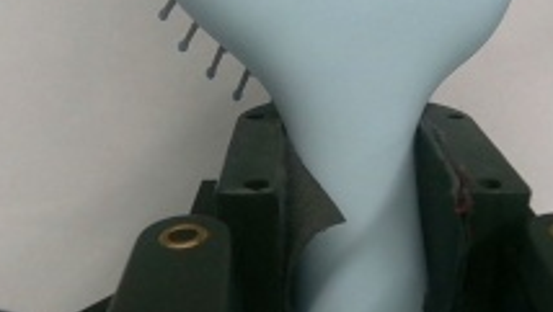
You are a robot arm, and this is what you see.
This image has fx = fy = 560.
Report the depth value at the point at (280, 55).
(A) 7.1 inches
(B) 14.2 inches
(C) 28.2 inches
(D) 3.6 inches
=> D
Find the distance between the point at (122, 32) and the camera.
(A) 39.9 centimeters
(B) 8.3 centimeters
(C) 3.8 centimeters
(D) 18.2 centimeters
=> D
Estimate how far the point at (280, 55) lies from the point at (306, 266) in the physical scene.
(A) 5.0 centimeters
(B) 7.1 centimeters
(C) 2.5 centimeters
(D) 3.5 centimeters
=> D
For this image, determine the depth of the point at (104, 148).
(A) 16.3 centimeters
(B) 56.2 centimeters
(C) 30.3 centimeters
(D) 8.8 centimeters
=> A
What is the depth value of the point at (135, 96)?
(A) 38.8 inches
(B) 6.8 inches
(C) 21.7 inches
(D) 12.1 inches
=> B
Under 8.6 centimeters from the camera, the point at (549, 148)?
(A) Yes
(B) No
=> B
